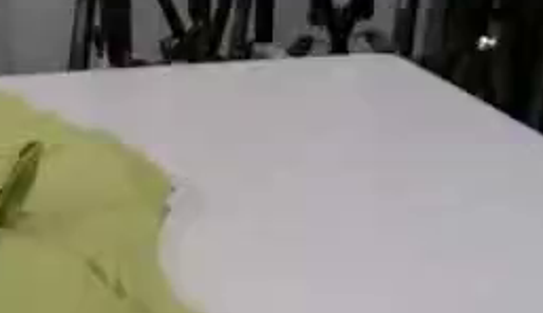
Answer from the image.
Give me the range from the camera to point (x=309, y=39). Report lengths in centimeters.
137.5 cm
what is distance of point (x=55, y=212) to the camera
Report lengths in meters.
0.340 m
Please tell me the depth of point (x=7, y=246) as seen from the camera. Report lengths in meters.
0.297 m
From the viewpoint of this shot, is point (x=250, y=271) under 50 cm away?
yes
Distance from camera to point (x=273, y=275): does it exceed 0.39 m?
no
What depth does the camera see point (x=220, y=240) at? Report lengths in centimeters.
33.5 cm
